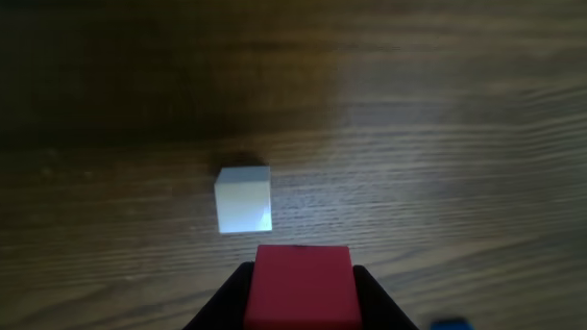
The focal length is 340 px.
closest to cam between the white cube at (244, 200) and the red cube at (303, 300)?
Answer:
red cube
The surface at (320, 125) is how far from the camera? [m]
Answer:
0.180
Depth order question: does the surface at (558, 205) come after the surface at (95, 151) going away from the camera?
Answer:
yes
dist the white cube at (244, 200) to the surface at (210, 74)? [m]
Answer:
0.066
